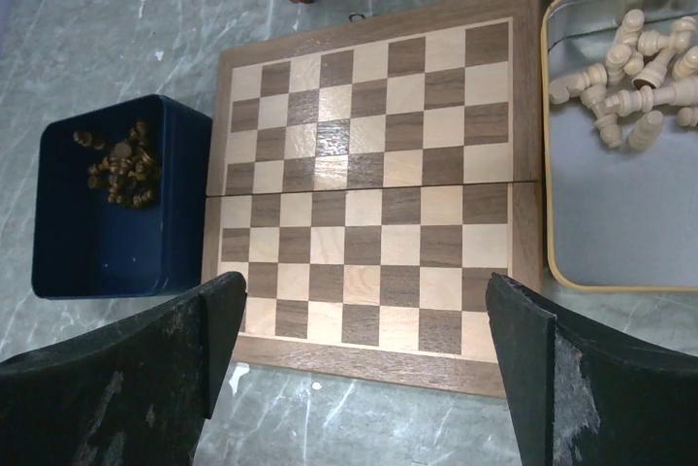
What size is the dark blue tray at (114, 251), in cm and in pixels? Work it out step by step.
Physical span ≈ 20.9 cm
Edges: (115, 296), (128, 101)
Apparent span = √((128 − 115)² + (296 − 101)²) = 195 px
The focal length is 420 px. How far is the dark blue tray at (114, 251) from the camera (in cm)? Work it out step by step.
Depth = focal length × physical span ÷ apparent span = 420 × 20.9 ÷ 195 = 45.0 cm
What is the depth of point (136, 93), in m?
0.479
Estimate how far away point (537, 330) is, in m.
0.101
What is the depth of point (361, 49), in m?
0.344
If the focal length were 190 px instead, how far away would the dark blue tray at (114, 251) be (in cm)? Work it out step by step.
Depth = focal length × physical span ÷ apparent span = 190 × 20.9 ÷ 195 = 20.4 cm
